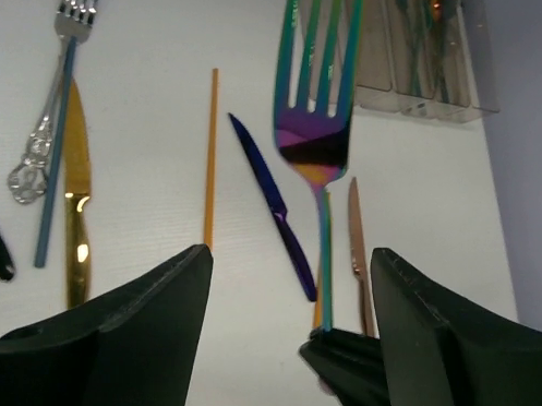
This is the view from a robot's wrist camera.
Suppose the thin orange chopstick seen at (209,160) gets towed away from the gold knife seen at (76,160). Which side of the thin orange chopstick seen at (209,160) is at the back, right or left? Format: JSON Answer: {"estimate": "left"}
After rotating the image a quarter turn to the left, would the slim blue chopstick seen at (47,211) sit below or above the glossy black knife seen at (273,196)? Format: JSON Answer: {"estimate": "below"}
To guide a person at the camera from the thin orange chopstick seen at (209,160) to the slim blue chopstick seen at (47,211), do I say go left or right? Format: JSON Answer: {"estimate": "left"}
Seen from the camera, does reaching the gold knife seen at (76,160) from its left put the hand between the glossy black knife seen at (273,196) and the gold knife seen at (76,160)? Format: JSON Answer: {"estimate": "no"}
